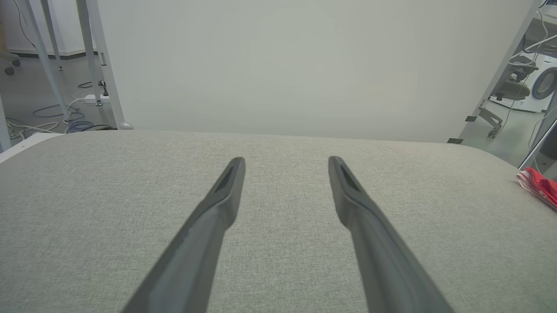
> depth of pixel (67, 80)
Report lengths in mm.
1675
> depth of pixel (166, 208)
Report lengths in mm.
255
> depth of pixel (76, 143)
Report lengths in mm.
368
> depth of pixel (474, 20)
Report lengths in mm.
572
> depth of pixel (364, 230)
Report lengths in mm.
70
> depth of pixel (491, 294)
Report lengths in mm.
207
